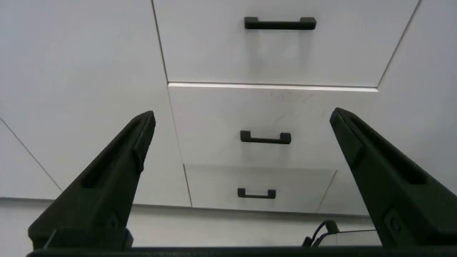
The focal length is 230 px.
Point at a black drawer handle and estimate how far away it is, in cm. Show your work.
Location: (307, 23)
Endpoints: (244, 23), (315, 23)
Span in pixels = 315 - 244 = 71 px
Actual span ~ 10.0 cm
Depth = focal length * actual span / span in pixels = 230 * 10.0 / 71 = 32.4 cm
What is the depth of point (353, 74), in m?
0.395
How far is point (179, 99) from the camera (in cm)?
43.2
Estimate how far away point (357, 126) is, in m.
0.111
